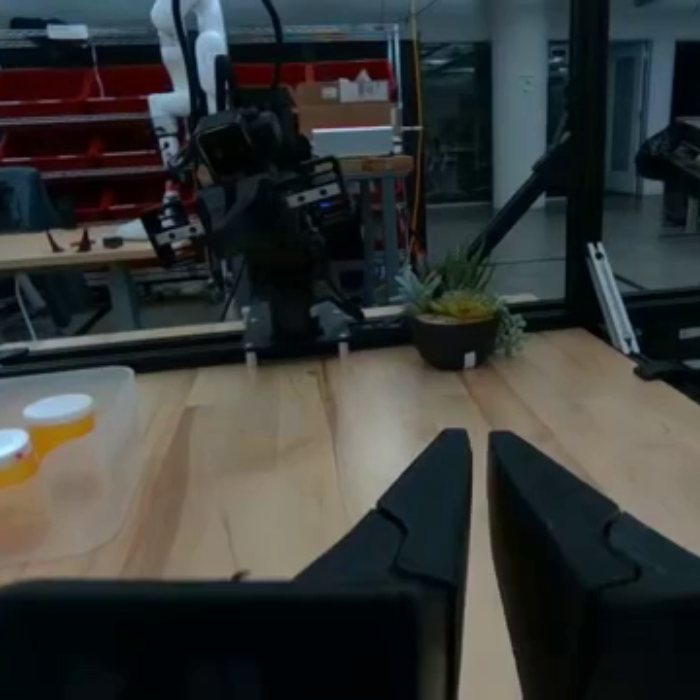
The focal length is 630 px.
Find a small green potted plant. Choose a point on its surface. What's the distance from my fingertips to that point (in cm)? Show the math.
Where the fingertips would meet: at (488, 466), depth ≈ 11.0 cm
Small green potted plant: at (467, 327), depth ≈ 65.5 cm
Forward = object depth - fingertip depth = 65.5 - 11.0 = 54.5 cm
Right of the fingertips ≈ 2.9 cm
Down from the fingertips ≈ -4.9 cm
Distance = √(forward² + right² + down²) = √(54.5² + 2.9² + (-4.9)²) = 54.8 cm
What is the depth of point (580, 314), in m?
0.805
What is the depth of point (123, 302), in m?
2.633
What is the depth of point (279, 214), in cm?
53.3
